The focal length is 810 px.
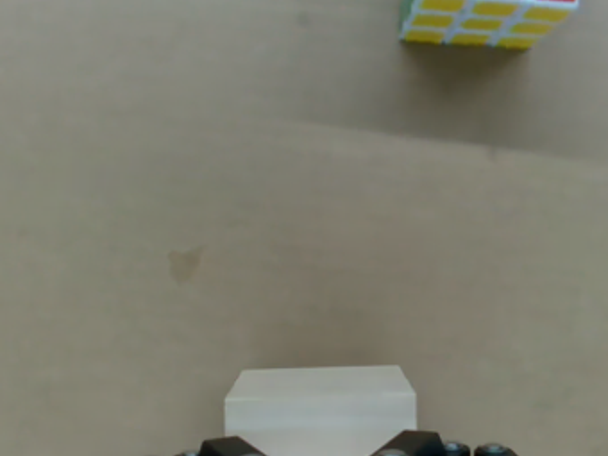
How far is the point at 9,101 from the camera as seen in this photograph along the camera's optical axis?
32.2cm

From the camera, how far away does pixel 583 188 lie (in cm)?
32.9

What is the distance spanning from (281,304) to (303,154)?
61 millimetres

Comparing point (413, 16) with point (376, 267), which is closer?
point (413, 16)

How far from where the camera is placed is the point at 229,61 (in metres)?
0.32

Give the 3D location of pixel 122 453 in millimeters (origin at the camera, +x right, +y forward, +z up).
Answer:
(-72, 322, -90)

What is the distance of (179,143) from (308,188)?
5.4cm

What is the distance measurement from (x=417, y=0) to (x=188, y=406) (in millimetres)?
178

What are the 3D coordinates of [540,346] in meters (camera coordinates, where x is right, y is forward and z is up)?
(0.097, 0.329, -0.048)

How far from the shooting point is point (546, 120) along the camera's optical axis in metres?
0.33

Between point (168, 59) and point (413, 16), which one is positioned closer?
point (413, 16)

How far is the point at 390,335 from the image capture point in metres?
0.33

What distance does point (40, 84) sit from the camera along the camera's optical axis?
0.32 m

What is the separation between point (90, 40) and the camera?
1.058 feet

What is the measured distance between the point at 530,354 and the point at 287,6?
6.78 inches

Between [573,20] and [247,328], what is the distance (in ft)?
0.60

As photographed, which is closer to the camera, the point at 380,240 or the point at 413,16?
the point at 413,16

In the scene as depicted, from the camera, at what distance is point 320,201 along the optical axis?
1.066ft

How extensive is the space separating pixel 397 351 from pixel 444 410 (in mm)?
31

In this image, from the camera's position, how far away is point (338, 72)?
32.5cm

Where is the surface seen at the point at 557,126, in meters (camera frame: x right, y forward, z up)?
(0.103, 0.328, 0.042)
